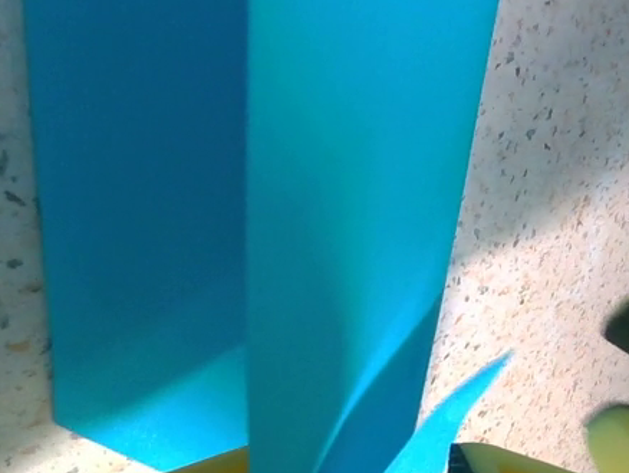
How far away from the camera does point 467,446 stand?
82mm

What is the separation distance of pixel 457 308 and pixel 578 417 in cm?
16.0

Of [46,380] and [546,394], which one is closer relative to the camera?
[46,380]

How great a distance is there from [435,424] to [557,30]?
0.123 meters

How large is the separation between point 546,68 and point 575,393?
0.172 meters

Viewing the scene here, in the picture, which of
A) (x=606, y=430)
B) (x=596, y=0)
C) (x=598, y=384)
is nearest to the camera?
(x=606, y=430)

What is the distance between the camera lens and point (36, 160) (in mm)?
81

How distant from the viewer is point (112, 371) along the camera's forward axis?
0.094 m

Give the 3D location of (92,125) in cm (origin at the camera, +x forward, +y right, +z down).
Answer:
(8.0, -3.0, -1.5)

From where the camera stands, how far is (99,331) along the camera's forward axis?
0.091 m

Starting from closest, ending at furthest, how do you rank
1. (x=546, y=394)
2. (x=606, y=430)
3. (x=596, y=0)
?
1. (x=606, y=430)
2. (x=596, y=0)
3. (x=546, y=394)

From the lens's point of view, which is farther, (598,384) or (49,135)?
(598,384)

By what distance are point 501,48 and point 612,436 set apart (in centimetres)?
9.3

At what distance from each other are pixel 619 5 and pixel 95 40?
6.20 inches

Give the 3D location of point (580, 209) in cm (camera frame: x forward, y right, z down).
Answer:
(19.4, 9.6, -1.0)

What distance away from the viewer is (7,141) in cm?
7.9

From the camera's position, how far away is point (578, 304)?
22.1cm

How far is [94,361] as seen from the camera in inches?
3.63

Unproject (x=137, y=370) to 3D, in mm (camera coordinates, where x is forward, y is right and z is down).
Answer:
(95, -29, 22)

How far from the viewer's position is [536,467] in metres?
0.074

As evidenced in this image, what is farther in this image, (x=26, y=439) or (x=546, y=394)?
(x=546, y=394)

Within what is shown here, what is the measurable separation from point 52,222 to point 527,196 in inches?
5.25

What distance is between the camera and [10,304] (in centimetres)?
8.5
